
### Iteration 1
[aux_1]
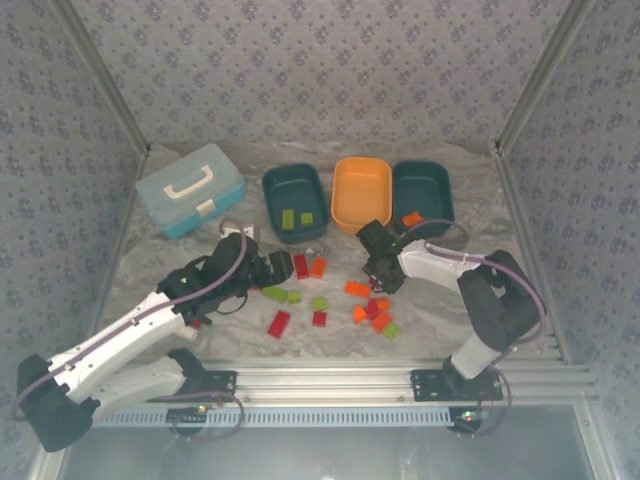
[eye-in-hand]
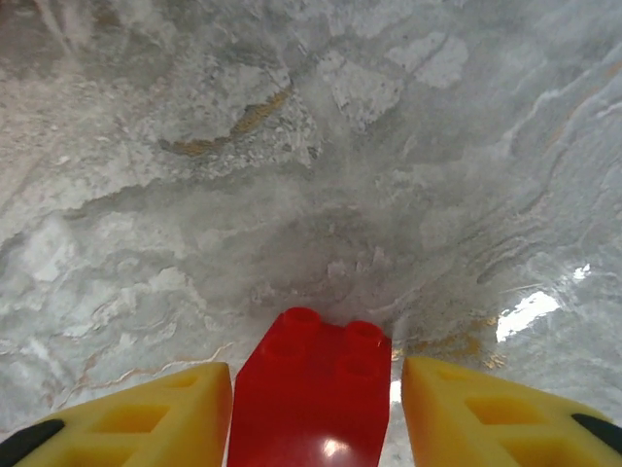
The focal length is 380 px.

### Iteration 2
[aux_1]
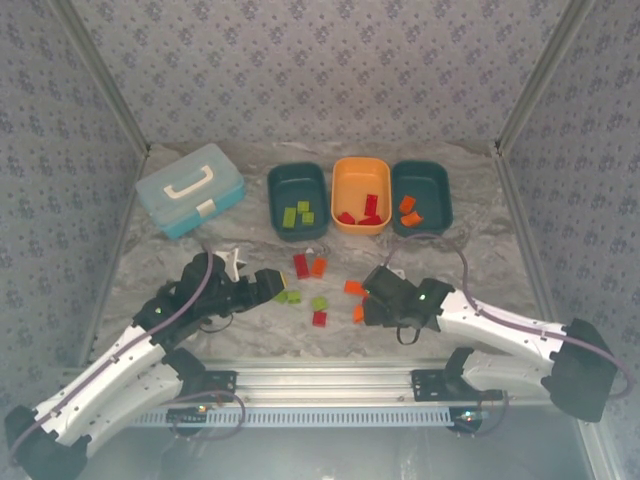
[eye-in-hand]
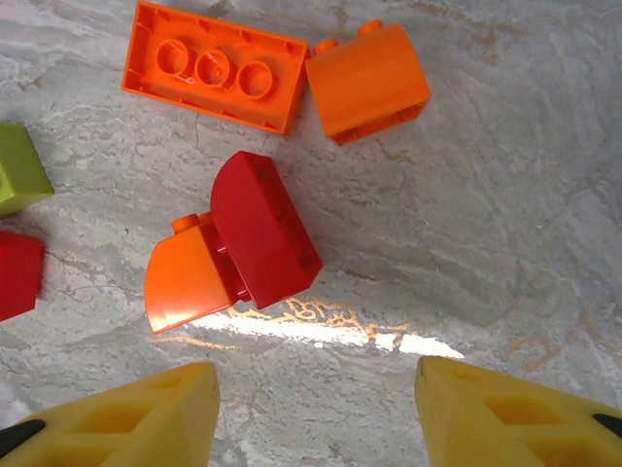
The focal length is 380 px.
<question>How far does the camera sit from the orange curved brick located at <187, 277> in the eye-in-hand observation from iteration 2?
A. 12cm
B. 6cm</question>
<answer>A</answer>
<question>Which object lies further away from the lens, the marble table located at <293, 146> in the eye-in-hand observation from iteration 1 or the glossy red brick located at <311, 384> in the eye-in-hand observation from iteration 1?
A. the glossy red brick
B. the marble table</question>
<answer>B</answer>
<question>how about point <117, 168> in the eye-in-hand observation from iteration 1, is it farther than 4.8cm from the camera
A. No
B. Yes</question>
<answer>B</answer>
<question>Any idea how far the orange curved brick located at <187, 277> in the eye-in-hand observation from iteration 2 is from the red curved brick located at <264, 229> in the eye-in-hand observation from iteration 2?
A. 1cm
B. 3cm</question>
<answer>B</answer>
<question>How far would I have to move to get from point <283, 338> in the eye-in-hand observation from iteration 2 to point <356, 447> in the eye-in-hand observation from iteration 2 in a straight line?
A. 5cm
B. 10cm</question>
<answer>A</answer>
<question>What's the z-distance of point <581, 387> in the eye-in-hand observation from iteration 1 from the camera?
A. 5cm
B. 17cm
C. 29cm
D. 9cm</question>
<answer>D</answer>
